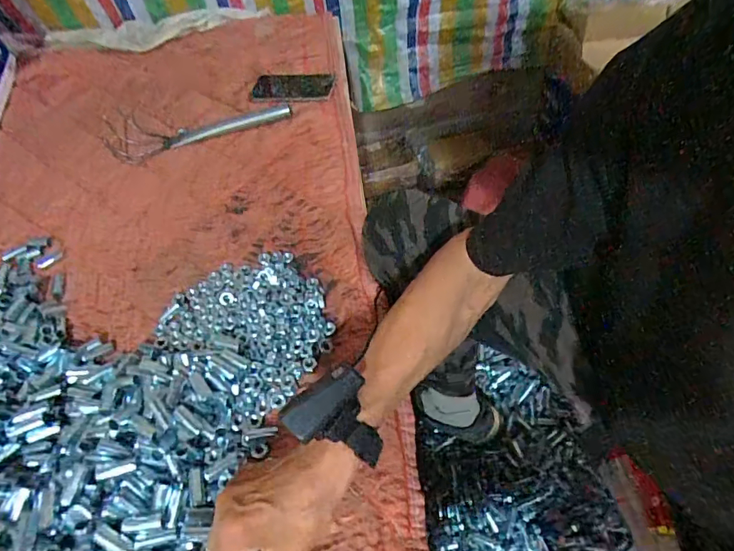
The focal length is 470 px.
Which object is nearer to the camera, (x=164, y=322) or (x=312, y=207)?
(x=164, y=322)

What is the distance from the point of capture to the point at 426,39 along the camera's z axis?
116.0 cm

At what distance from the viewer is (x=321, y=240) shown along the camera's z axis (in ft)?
2.120

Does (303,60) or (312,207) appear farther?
(303,60)

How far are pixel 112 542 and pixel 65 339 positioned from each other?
258 millimetres

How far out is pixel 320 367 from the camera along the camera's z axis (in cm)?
52.4

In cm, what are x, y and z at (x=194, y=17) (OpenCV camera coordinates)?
(-35.4, -53.2, 96.4)

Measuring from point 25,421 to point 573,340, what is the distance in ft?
1.893

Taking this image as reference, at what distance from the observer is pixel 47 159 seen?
30.31 inches

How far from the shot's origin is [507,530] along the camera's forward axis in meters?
0.737

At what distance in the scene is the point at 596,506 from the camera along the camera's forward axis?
0.727 m

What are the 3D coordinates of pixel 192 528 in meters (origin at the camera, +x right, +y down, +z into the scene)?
(-0.153, 0.222, 0.412)

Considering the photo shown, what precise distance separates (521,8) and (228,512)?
3.935 feet

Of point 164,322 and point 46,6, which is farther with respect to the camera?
point 46,6

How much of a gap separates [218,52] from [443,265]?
0.772m

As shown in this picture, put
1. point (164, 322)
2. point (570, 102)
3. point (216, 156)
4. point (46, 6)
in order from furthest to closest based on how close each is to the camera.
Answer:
point (570, 102)
point (46, 6)
point (216, 156)
point (164, 322)

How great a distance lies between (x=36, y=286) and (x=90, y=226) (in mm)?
116

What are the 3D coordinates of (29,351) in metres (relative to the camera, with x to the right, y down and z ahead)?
(-0.374, 0.085, 0.522)

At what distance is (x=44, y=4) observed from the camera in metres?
0.854

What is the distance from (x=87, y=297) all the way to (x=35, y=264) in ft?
0.338

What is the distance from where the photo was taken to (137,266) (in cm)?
63.7

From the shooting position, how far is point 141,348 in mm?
546

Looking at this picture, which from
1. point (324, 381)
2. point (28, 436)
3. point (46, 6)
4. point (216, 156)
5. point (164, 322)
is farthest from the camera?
point (46, 6)
